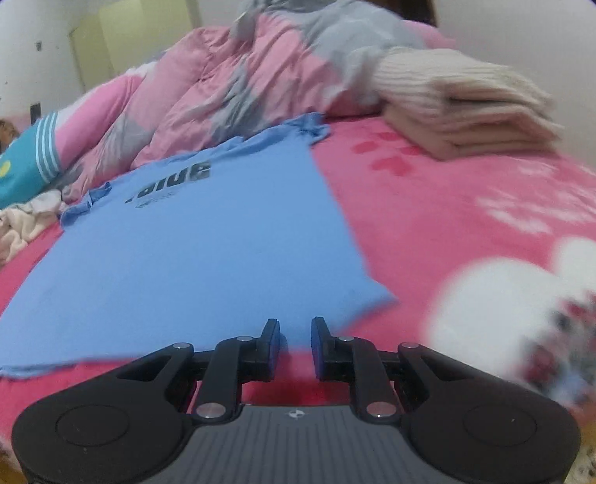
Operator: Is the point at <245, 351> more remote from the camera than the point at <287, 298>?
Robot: No.
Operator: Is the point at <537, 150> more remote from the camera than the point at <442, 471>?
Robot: Yes.
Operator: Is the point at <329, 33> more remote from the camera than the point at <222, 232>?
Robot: Yes.
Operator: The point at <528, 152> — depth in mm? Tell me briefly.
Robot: Somewhere near 312 mm.
